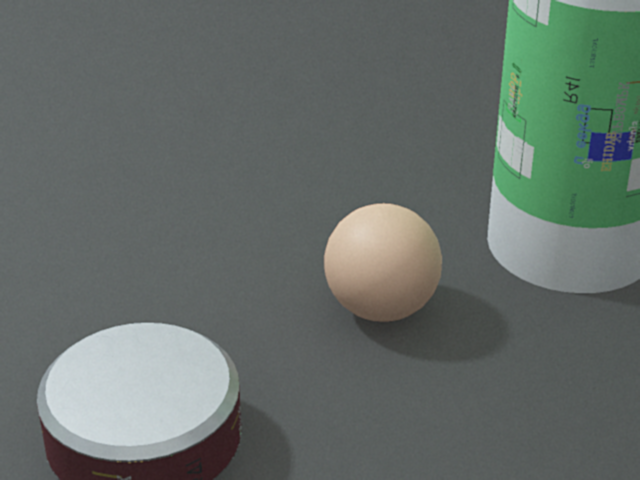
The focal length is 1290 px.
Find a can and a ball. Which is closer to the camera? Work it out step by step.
Can: pixel (141, 406), depth: about 53.3 cm
Ball: pixel (383, 262), depth: about 59.7 cm
Compare the depths: 53.3 < 59.7
Closer to the camera: can
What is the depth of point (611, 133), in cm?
59.7
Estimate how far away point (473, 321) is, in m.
0.633
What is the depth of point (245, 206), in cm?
71.5
